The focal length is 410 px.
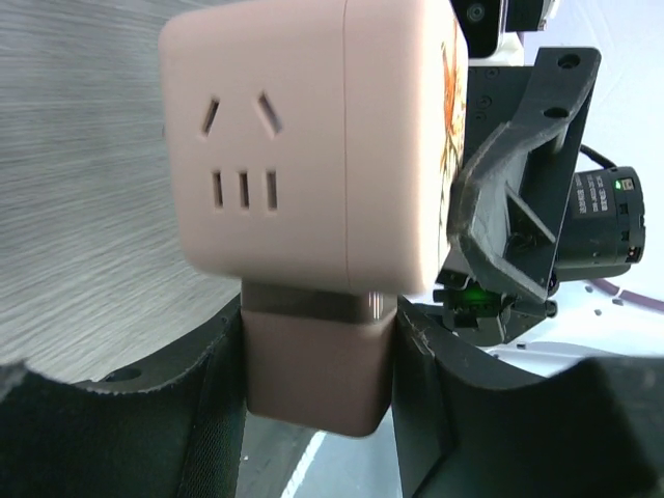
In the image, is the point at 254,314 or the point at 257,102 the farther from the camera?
the point at 254,314

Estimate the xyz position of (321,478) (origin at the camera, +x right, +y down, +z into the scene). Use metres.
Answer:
(-0.014, 0.264, 0.469)

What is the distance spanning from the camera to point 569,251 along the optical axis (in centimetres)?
23.1

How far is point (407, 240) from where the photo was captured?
0.07 meters

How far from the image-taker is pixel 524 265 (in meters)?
0.14

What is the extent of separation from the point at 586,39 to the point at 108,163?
62.3 centimetres

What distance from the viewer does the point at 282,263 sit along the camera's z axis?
3.37 inches

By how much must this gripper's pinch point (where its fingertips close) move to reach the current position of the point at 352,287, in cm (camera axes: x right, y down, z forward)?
(0.7, -1.1, -6.6)

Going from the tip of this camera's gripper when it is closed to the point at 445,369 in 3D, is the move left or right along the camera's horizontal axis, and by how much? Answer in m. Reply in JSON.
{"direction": "right", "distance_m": 0.026}

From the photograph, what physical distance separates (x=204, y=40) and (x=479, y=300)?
0.24 meters

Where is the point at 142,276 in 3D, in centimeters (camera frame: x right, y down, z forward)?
(-11.7, 1.6, 24.9)

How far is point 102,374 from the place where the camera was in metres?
0.22

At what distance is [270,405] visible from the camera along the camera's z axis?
4.73 inches

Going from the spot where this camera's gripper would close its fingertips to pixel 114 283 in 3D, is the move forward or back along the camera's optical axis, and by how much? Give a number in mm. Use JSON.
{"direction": "forward", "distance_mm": 82}

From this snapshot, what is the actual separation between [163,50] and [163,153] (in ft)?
0.67

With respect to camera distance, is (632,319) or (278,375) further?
(632,319)

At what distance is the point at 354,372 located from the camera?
0.11m

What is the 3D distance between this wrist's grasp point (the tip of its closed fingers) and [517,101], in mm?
114

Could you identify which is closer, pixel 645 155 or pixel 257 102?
pixel 257 102

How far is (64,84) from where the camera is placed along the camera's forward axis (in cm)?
20.9

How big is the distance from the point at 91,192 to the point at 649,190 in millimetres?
689

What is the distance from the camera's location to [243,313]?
114 millimetres

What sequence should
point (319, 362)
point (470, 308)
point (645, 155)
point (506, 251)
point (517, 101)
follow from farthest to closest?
1. point (645, 155)
2. point (470, 308)
3. point (517, 101)
4. point (506, 251)
5. point (319, 362)

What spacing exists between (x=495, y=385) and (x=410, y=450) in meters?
0.06

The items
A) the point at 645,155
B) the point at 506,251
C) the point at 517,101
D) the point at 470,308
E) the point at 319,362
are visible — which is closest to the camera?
the point at 319,362

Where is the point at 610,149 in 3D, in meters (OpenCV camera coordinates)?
(0.402, -0.147, 0.583)

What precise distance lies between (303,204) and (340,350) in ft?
0.15
